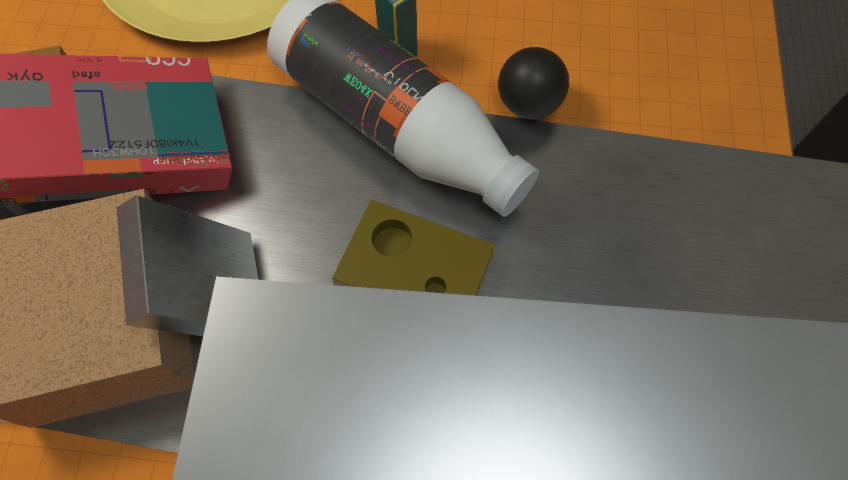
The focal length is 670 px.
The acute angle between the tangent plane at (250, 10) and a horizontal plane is 1 deg.
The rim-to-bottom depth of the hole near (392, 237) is 1.1 cm.
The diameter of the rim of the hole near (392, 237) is 2.1 cm.
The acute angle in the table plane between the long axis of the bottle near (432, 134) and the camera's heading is 48 deg.
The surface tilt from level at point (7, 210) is 90 deg.
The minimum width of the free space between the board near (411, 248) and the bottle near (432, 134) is 1.5 cm.
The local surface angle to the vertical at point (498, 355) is 90 deg.
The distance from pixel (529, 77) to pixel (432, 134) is 6.8 cm.
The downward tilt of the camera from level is 66 deg.
